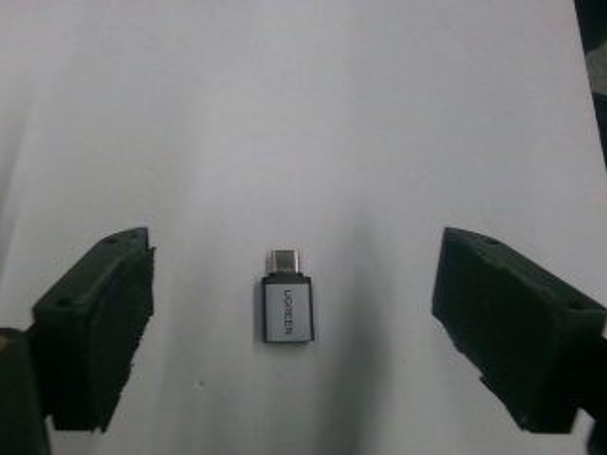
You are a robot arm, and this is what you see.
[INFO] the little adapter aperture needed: 1.4 centimetres.
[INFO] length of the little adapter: 2.6 centimetres.
